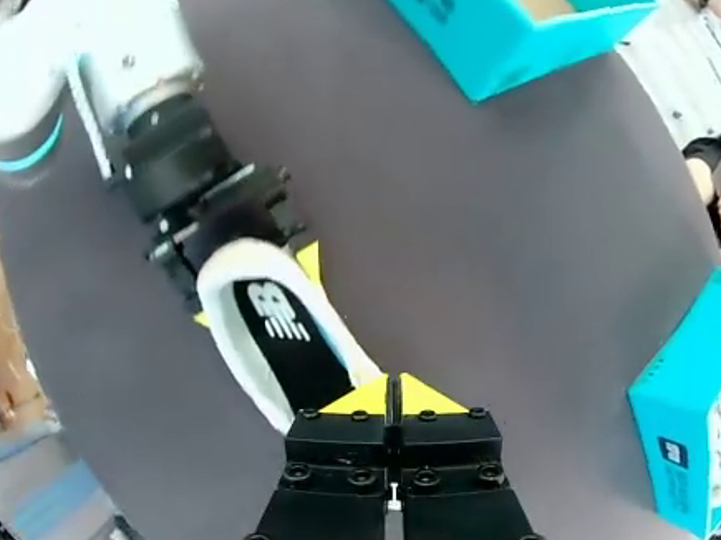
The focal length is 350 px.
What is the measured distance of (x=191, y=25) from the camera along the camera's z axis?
1.067 ft

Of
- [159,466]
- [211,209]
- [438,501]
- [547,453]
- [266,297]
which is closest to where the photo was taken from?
[438,501]

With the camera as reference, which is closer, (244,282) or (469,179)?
(244,282)

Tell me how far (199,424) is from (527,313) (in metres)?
0.358

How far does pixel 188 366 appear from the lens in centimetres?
30.9

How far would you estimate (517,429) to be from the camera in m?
0.325

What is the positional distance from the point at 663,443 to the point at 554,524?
18.3cm

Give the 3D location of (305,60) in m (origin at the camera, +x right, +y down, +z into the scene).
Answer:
(-0.065, -0.227, 0.330)

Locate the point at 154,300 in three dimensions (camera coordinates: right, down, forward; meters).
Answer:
(-0.209, 0.034, 0.310)

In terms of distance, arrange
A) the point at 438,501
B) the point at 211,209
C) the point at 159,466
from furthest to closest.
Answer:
the point at 159,466 > the point at 211,209 > the point at 438,501

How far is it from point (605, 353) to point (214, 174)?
444 mm

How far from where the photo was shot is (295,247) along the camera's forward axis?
0.271 metres

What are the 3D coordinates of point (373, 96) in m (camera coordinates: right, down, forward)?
(0.011, -0.180, 0.332)

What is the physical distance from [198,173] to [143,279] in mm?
165

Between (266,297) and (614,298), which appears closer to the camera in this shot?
(266,297)

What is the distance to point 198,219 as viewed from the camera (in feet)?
0.783

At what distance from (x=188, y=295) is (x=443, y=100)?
31.7 cm

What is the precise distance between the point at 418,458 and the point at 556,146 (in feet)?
1.278

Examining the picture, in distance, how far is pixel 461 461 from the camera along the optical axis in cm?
7.6

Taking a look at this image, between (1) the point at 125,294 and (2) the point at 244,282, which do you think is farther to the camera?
(1) the point at 125,294

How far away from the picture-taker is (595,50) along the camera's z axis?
1.062 ft

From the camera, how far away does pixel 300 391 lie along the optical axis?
28.5 cm

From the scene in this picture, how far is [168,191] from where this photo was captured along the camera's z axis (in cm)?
20.9
